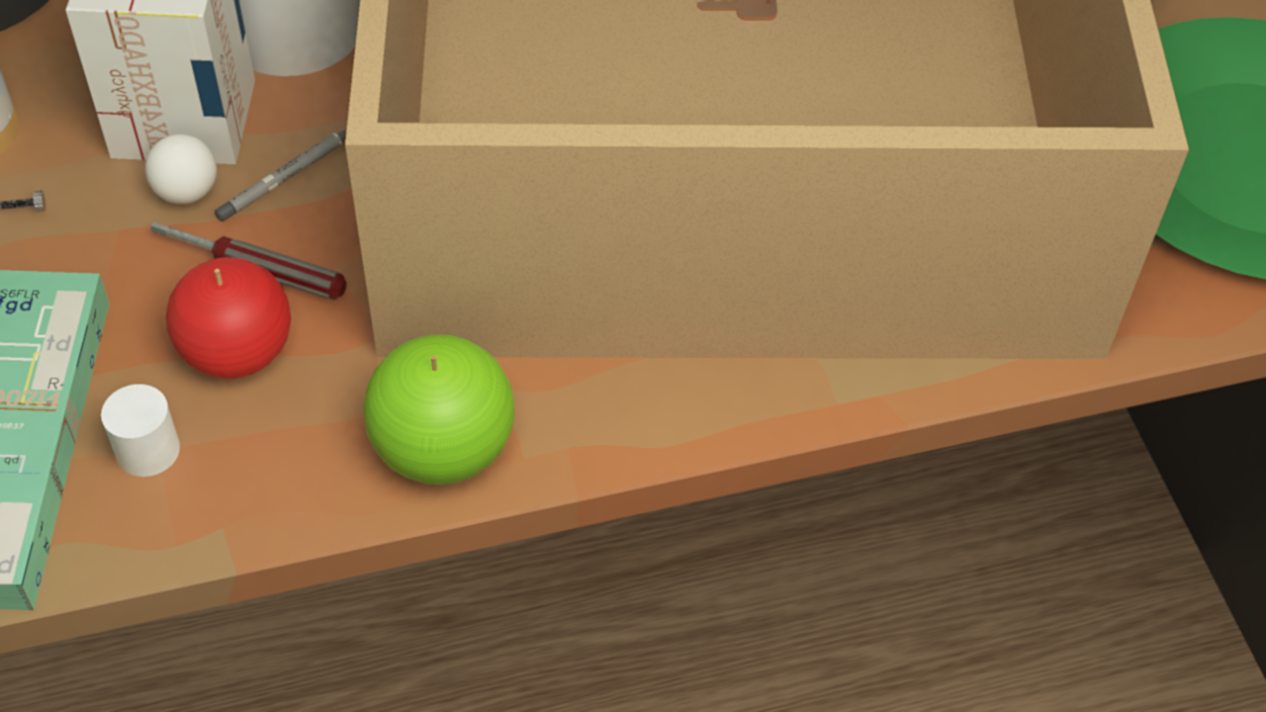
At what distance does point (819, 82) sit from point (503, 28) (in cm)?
20.0

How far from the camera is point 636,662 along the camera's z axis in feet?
6.096

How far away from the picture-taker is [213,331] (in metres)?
0.949

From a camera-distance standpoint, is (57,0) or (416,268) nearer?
(416,268)

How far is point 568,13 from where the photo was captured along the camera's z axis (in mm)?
1161

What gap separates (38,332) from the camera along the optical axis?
97.4 centimetres

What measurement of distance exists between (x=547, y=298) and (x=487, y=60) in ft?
0.762

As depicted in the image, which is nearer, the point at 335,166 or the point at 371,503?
the point at 371,503

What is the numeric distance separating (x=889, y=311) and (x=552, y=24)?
1.038ft

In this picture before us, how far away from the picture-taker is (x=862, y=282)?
95.7 centimetres

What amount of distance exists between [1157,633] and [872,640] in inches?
11.58

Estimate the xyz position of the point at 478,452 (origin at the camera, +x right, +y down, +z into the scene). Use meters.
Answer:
(-0.077, 0.048, 0.919)

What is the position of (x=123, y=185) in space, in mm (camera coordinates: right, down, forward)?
(-296, -99, 1072)

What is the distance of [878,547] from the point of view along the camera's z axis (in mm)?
1943

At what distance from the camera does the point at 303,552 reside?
93.2cm

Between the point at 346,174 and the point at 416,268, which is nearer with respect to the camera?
the point at 416,268

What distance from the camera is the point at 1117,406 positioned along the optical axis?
3.372 feet
